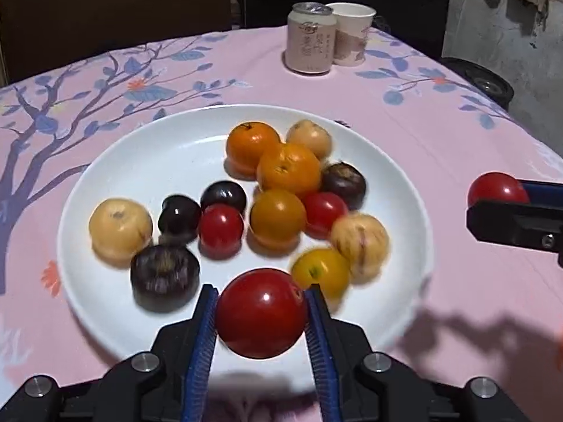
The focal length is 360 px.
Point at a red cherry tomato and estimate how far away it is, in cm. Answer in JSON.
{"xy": [259, 308], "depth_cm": 10.1}
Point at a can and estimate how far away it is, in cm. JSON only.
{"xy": [311, 21], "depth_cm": 40.3}
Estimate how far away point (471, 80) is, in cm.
121.3
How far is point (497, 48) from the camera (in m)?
1.232
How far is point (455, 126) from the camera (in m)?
0.376
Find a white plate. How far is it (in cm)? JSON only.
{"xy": [179, 151], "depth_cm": 30.7}
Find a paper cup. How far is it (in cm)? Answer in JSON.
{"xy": [353, 18], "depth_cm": 42.3}
